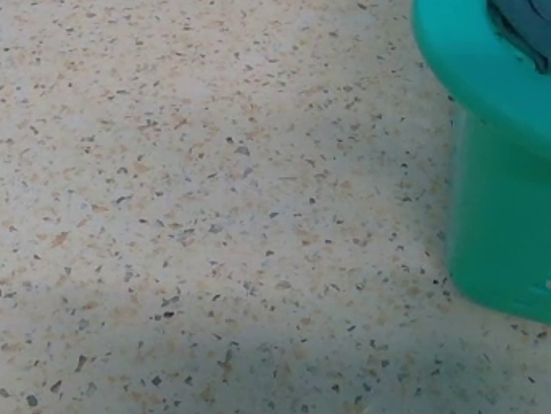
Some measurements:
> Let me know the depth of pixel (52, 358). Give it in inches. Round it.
7
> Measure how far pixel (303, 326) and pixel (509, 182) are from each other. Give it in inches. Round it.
3
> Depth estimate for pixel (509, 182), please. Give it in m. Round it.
0.13
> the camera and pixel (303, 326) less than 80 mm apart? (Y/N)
N
